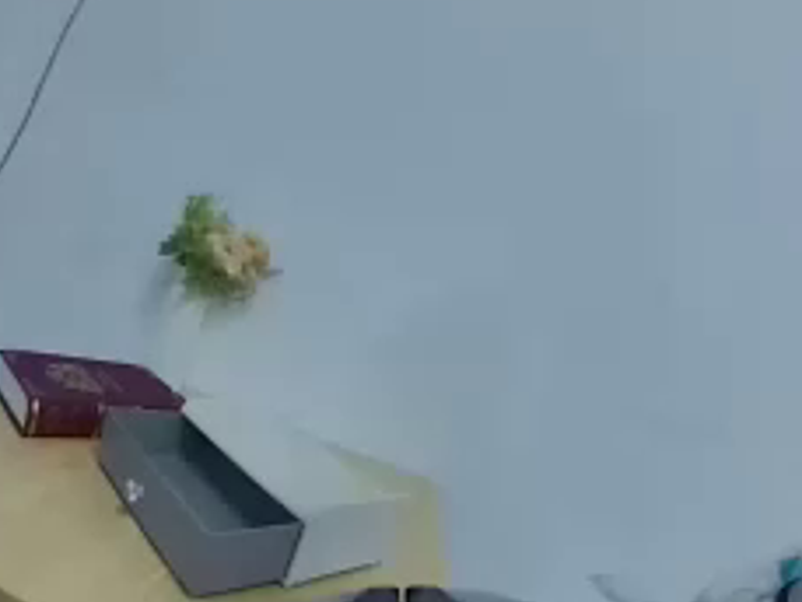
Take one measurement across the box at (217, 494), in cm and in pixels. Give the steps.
True span ≈ 23.0 cm
Edge pixels: (126, 506), (366, 477)
Span in pixels = √((366 − 126)² + (506 − 477)²) = 242 px
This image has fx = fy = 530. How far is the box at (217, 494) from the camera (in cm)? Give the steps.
Depth = focal length × true span ÷ span in pixels = 530 × 23.0 ÷ 242 = 50.4 cm
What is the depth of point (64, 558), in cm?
34.5
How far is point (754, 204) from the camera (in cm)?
85.7
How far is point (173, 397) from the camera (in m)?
0.656
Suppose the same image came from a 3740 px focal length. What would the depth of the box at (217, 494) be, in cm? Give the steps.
Depth = focal length × true span ÷ span in pixels = 3740 × 23.0 ÷ 242 = 355.5 cm
